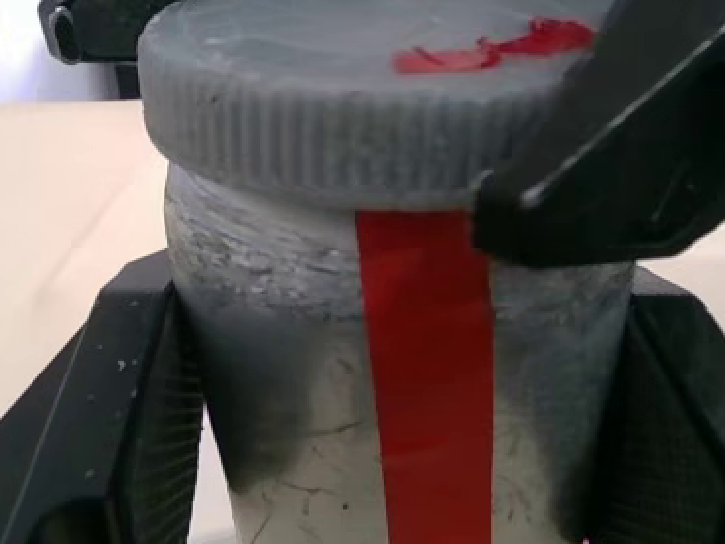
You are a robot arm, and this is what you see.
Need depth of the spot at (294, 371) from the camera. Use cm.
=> Roughly 6.9 centimeters.
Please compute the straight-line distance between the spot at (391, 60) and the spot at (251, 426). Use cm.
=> Roughly 3.7 centimeters.
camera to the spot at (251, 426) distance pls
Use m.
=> Roughly 0.076 meters.
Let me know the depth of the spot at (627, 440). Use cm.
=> Roughly 7.5 centimeters.
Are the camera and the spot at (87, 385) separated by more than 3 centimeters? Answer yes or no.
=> Yes.
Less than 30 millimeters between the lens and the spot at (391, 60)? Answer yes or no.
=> No.
